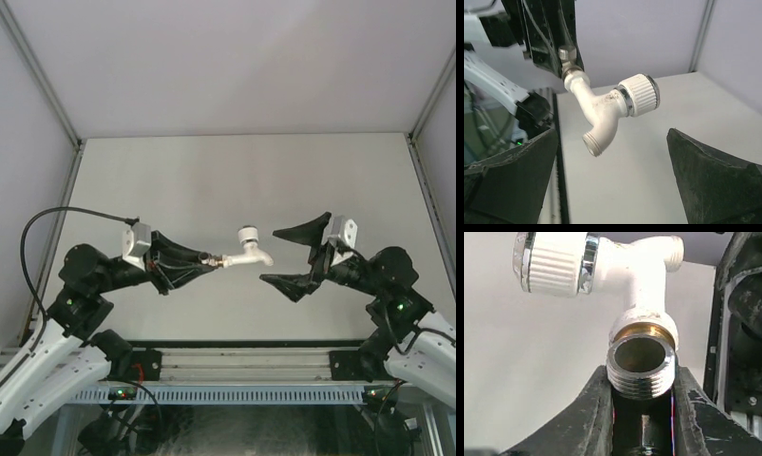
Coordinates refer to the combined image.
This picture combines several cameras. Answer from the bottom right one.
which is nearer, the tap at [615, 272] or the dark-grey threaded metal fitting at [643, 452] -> The nearer one is the dark-grey threaded metal fitting.
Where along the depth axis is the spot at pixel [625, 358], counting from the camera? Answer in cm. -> 13.8 cm.
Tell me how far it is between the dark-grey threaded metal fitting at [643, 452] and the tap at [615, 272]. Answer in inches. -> Somewhere around 3.8 in.
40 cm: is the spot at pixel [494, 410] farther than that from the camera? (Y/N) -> Y.
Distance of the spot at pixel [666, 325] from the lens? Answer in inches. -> Roughly 6.2 in.
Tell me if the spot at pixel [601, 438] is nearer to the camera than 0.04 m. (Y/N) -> N.
